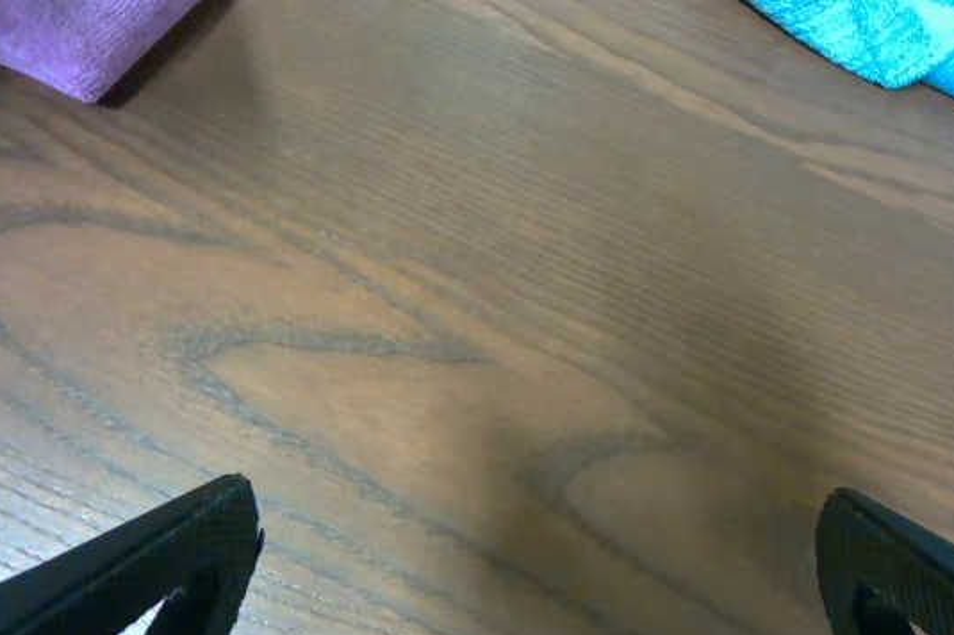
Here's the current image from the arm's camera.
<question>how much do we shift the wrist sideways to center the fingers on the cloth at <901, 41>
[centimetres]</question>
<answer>right by 21.9</answer>
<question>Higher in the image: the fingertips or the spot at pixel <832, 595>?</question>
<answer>the fingertips</answer>
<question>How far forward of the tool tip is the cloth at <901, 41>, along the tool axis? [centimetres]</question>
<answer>31.3</answer>
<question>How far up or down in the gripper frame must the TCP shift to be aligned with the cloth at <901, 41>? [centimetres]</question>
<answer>up by 8.0</answer>
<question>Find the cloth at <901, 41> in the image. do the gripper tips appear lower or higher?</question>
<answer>lower</answer>
